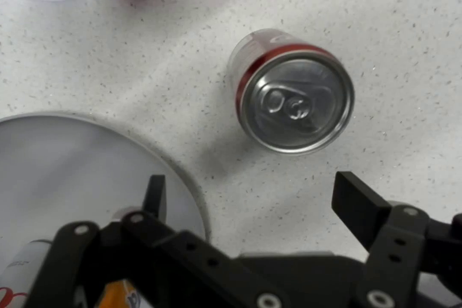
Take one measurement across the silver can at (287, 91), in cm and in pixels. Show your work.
True size: about 5.3 cm
Endpoints: (264, 146), (309, 43)
Size in pixels = sqrt((309 - 264)^2 + (146 - 43)^2) = 112 px
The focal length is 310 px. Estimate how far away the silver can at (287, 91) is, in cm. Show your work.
Depth = focal length * true size / size in pixels = 310 * 5.3 / 112 = 14.7 cm
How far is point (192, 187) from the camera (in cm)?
29.8
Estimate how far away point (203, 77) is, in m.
0.252
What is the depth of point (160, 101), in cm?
26.3
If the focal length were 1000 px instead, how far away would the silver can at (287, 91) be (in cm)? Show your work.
Depth = focal length * true size / size in pixels = 1000 * 5.3 / 112 = 47.3 cm
